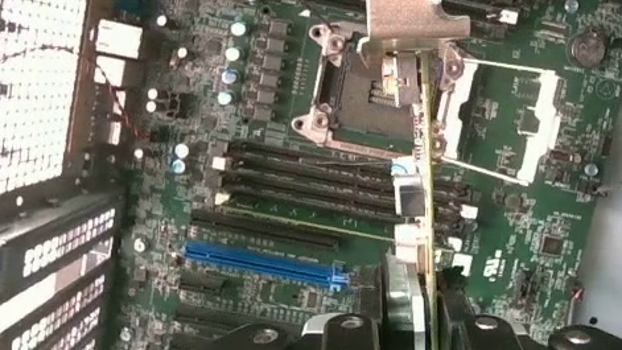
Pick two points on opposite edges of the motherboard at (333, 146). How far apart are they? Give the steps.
True size ~ 28.4 cm
Edge pixels: (137, 142), (607, 153)
Size in the image = sqrt((607 - 137)**2 + (153 - 142)**2) = 470 px
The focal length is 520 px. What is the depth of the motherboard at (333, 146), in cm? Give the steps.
Depth = focal length * true size / size in the image = 520 * 28.4 / 470 = 31.4 cm
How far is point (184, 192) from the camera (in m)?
0.32
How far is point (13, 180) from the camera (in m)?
0.24
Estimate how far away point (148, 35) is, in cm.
28.8
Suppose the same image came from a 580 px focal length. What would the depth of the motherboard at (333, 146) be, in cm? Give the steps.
Depth = focal length * true size / size in the image = 580 * 28.4 / 470 = 35.0 cm
